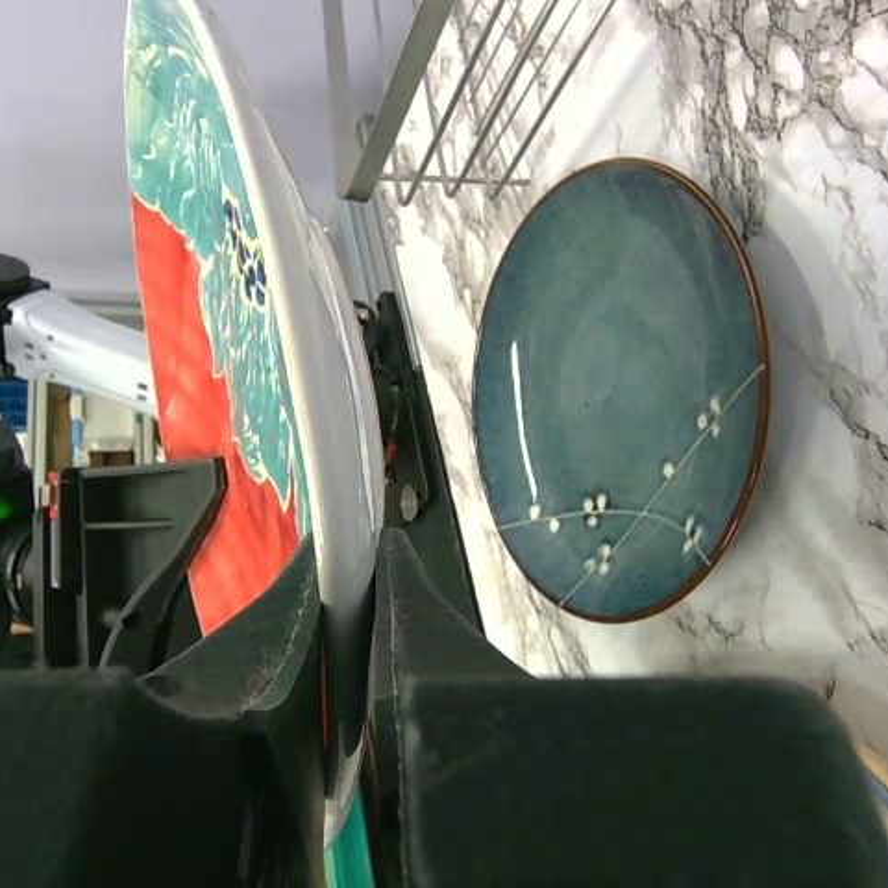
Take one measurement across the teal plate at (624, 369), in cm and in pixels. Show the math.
Real span ≈ 20.2 cm
Opposite edges: (621, 160), (621, 620)
Span in the image = 620 - 160 = 460 px
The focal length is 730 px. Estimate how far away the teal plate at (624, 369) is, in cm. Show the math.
Depth = focal length * real span / span in the image = 730 * 20.2 / 460 = 32.1 cm
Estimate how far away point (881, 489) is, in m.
0.24
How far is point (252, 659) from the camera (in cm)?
8.1
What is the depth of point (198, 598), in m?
0.29
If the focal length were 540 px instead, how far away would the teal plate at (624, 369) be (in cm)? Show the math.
Depth = focal length * real span / span in the image = 540 * 20.2 / 460 = 23.7 cm
